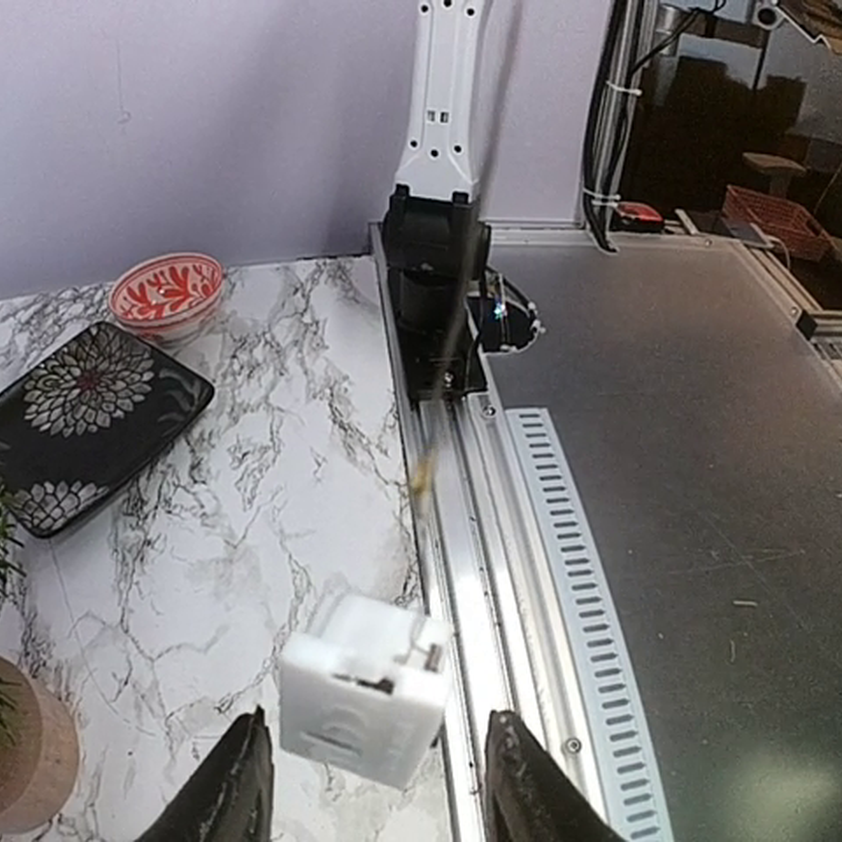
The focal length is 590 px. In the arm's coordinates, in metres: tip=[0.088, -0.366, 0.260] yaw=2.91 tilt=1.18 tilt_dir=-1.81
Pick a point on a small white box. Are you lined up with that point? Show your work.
Small white box: pixel (367, 676)
Where the gripper would land if it went straight down: (378, 740)
Gap right in the image ≈ -0.001 m
Gap up in the image ≈ 0.004 m
Image right, in the arm's axes = (cos(yaw), sin(yaw)) = (cos(2.91), sin(2.91)) = (-0.973, 0.230)
Image up, in the arm's axes = (-sin(yaw), cos(yaw)) = (-0.230, -0.973)
Move = gap right × image right + gap up × image up = -0.001 × (-0.973, 0.230) + 0.004 × (-0.230, -0.973) = (0.000, -0.004) m
Target = tip + move = (0.088, -0.366) + (0.000, -0.004) = (0.088, -0.370) m
Distance to move = √(0.000² + (-0.004)²) = 0.004 m
Lined up (within 0.02 m)? 0.004 < 0.02, so yes
